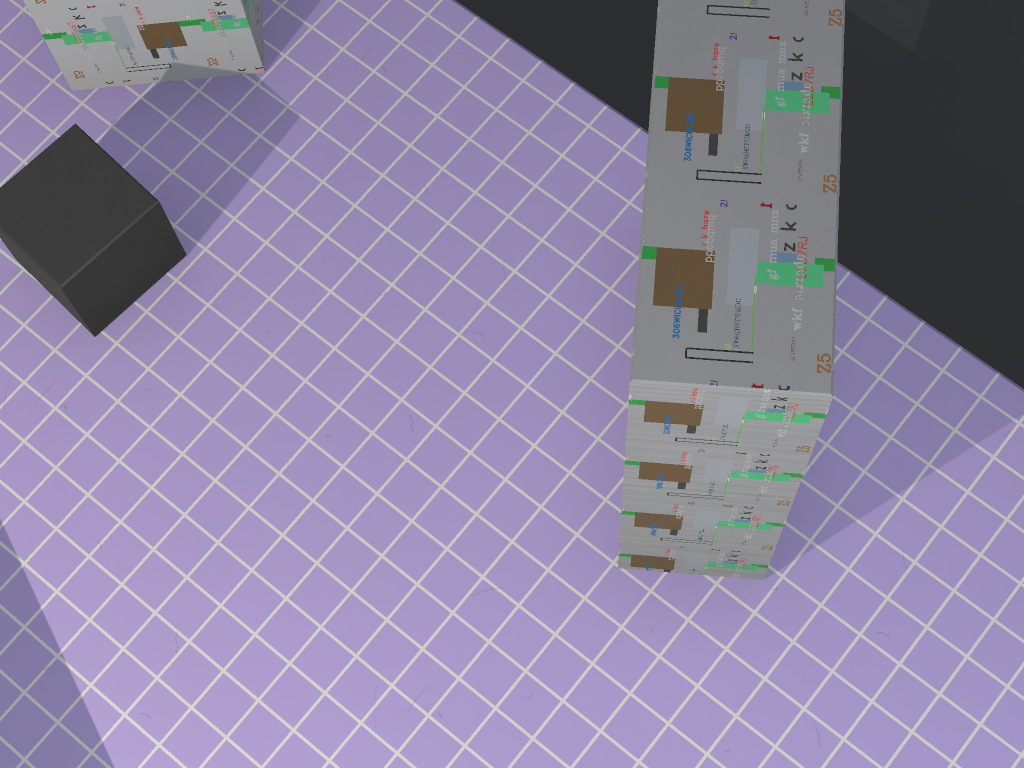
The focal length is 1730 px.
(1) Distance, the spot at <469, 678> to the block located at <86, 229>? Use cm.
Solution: 23.6 cm
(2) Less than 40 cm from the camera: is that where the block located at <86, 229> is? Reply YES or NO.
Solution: NO
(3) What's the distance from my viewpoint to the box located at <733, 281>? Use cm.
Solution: 50.5 cm
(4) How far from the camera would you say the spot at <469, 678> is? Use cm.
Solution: 67.9 cm
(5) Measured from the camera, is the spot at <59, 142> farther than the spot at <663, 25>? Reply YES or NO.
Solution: YES
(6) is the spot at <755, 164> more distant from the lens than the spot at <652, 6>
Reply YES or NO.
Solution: NO
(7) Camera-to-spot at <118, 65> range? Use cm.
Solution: 76.4 cm
